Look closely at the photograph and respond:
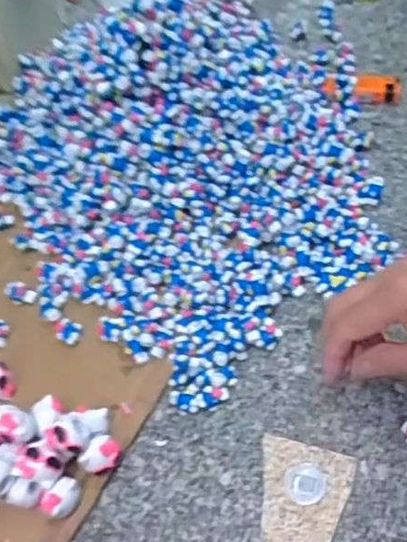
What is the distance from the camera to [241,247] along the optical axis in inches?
17.36

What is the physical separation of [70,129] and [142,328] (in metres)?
0.190

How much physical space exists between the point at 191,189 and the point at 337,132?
5.70 inches

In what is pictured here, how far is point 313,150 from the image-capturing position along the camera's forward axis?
0.519 m

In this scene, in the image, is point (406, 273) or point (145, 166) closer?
point (406, 273)

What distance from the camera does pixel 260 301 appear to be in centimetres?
41.9

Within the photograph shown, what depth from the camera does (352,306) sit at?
0.346m

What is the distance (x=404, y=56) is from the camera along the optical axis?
59.9 centimetres

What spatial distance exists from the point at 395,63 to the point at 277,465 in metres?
0.417

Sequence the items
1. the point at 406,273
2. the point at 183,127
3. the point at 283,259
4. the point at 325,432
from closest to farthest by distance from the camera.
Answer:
the point at 406,273 < the point at 325,432 < the point at 283,259 < the point at 183,127

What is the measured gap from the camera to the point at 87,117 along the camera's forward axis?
50.9cm

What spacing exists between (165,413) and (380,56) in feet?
1.355

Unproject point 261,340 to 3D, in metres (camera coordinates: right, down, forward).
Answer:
(0.041, 0.050, 0.406)

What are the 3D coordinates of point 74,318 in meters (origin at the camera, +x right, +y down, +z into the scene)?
(-0.096, 0.040, 0.451)

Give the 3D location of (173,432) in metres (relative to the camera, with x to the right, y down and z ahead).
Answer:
(-0.021, 0.112, 0.384)

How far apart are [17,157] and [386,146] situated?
0.311 m

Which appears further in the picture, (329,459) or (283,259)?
(283,259)

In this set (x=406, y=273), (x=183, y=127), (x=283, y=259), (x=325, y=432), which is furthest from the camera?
(x=183, y=127)

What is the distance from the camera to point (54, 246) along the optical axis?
489 mm

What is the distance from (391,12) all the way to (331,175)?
0.845 ft

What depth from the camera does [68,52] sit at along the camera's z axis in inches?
22.26

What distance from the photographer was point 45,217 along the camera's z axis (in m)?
0.502

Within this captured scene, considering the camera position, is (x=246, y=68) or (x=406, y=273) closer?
(x=406, y=273)
